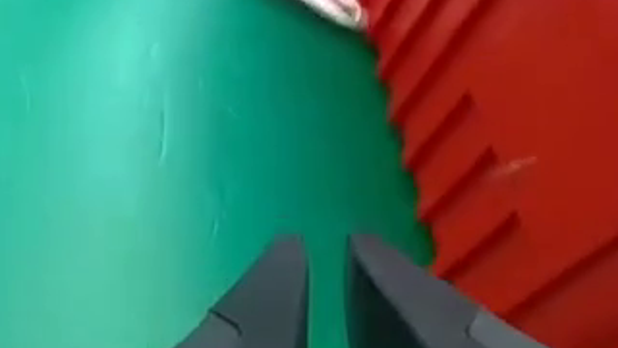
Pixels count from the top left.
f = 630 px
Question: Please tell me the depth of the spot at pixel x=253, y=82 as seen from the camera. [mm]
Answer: 336 mm

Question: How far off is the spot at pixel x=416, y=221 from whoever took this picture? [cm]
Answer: 32.9 cm

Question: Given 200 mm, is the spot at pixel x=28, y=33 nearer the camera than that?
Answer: No

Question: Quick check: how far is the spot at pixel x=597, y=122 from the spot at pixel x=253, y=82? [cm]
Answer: 17.3 cm

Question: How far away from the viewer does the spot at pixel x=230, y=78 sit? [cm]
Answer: 33.1 cm

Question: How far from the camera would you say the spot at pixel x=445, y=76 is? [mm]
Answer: 317 mm

